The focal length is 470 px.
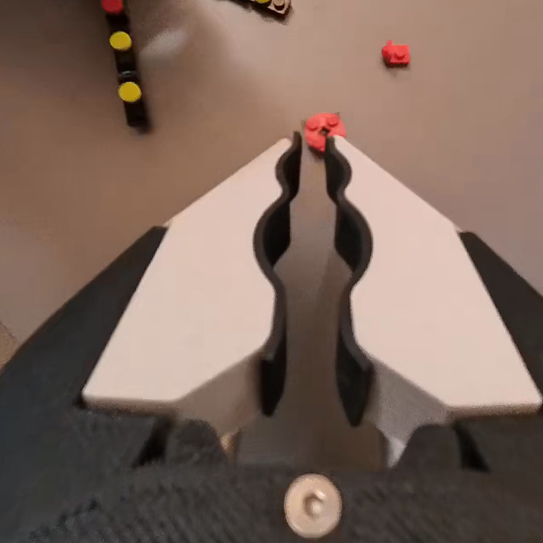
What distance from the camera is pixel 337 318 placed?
181 mm

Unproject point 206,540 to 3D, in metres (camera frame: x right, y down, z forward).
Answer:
(-0.006, 0.026, 0.054)

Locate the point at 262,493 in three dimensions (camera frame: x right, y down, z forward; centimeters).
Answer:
(0.0, 2.3, 5.7)

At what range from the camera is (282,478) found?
0.192 ft

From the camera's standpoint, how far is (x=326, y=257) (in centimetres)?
18.3

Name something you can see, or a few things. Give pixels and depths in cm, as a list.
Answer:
- small red brick (395, 54): 17.8 cm
- grey tabletop (514, 105): 17.7 cm

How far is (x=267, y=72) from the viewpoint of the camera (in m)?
0.19

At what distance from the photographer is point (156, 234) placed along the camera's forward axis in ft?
0.32

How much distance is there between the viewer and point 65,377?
0.07 metres

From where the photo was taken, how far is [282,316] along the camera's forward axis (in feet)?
0.26

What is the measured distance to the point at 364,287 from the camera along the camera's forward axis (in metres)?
0.08
